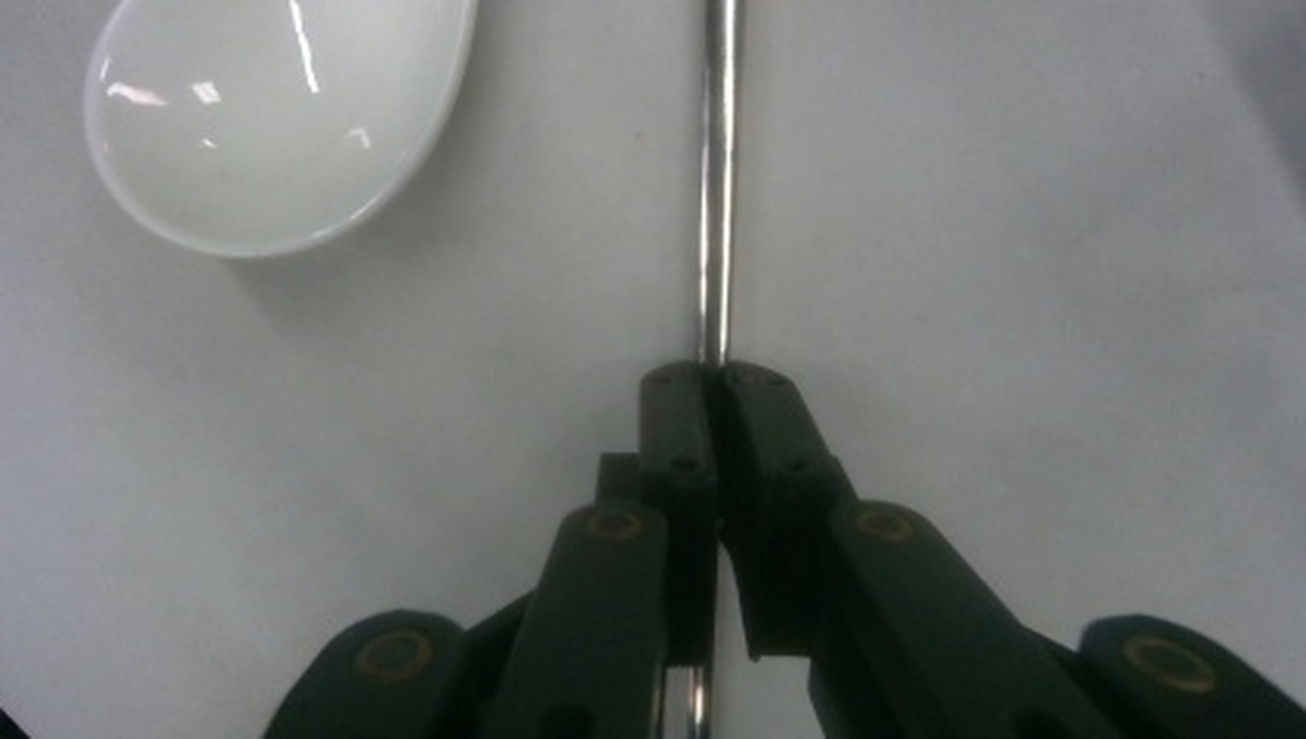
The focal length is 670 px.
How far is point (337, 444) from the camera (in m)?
0.112
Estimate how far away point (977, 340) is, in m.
0.106
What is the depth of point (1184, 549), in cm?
11.1
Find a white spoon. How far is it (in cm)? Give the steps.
Location: (269, 103)
Opposite edges: (87, 127), (438, 127)
Size in pixels = 438 - 87 = 351 px
Physical size ≈ 4.3 cm
Depth = focal length × physical size / size in pixels = 670 × 4.3 / 351 = 8.2 cm
